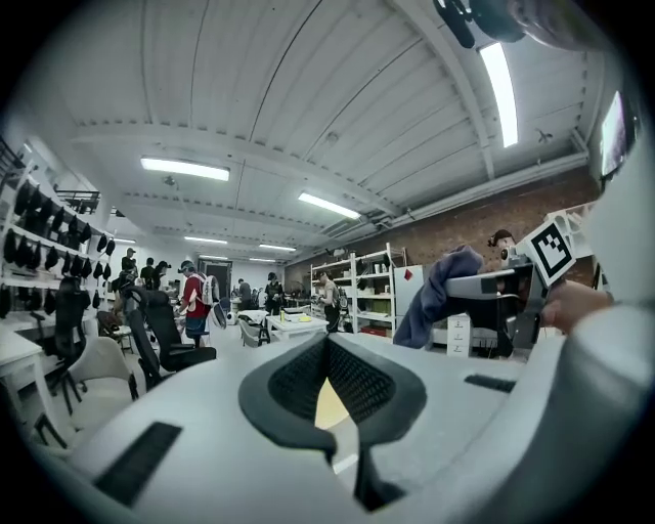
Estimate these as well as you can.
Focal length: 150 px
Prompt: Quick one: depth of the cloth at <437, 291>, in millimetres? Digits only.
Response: 169

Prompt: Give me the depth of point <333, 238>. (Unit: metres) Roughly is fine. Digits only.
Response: 4.70

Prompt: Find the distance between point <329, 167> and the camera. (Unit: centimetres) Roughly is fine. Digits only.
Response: 212

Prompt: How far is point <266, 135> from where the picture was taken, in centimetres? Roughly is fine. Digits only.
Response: 150

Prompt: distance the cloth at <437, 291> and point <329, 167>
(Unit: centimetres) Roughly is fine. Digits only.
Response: 241

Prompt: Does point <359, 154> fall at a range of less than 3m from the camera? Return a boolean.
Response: True

